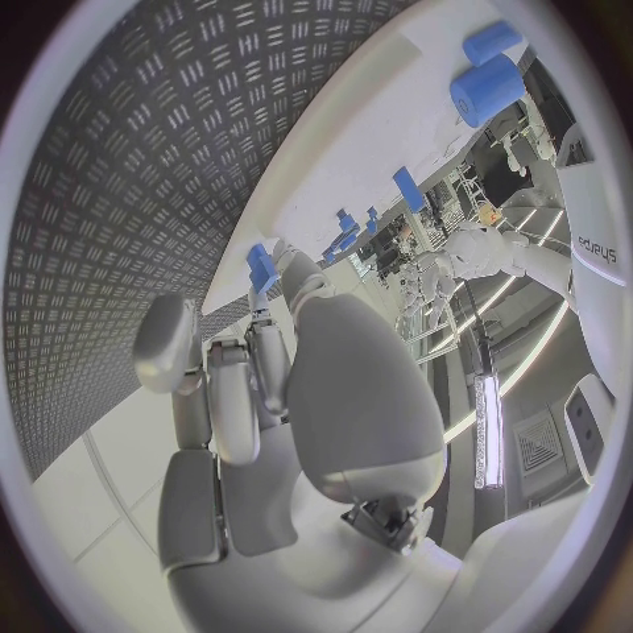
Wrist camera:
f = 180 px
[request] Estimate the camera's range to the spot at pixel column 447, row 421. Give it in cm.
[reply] 204 centimeters.
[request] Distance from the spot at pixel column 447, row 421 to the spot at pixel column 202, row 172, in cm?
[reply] 316 centimeters.
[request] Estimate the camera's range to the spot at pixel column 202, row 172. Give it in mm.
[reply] 57 millimeters.
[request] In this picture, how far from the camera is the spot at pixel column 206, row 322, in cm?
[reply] 21 centimeters.
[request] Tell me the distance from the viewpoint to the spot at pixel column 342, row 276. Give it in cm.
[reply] 144 centimeters.
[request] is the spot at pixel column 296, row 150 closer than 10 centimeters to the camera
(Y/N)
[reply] Y.
